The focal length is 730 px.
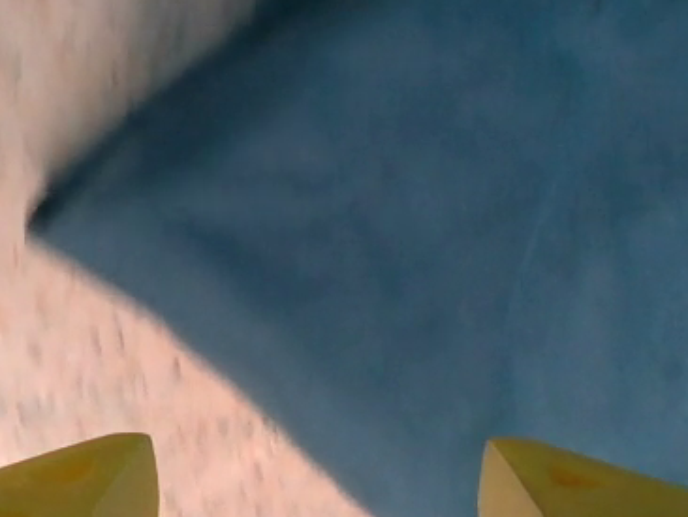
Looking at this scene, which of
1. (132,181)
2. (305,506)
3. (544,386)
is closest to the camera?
(132,181)

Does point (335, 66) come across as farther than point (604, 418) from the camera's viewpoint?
No

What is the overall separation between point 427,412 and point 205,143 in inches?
3.22

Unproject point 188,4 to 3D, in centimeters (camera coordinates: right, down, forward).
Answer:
(-3.0, -5.0, 13.9)

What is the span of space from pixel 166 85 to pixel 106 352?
65mm

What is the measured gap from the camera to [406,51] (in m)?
0.135

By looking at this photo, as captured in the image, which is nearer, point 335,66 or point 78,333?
point 335,66

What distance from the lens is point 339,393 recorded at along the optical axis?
160 mm

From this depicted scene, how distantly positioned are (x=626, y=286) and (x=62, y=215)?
13.8 cm

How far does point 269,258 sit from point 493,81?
5.7 cm

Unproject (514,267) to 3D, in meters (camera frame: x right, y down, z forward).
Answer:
(0.038, 0.002, 0.169)

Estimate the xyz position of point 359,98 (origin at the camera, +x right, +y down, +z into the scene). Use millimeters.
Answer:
(3, -30, 135)

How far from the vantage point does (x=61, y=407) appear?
0.562ft

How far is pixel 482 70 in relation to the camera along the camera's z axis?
0.470 ft

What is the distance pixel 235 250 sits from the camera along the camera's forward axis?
0.136 m

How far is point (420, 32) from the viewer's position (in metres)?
0.135

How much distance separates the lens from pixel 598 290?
18.8cm

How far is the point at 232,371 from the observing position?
0.499 feet

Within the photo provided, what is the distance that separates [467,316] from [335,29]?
7.1 centimetres

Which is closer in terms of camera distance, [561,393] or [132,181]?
[132,181]

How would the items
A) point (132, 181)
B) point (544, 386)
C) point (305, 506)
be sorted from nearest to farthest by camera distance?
point (132, 181) → point (544, 386) → point (305, 506)

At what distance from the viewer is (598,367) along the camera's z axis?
20.2 centimetres

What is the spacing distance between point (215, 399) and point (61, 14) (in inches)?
4.00
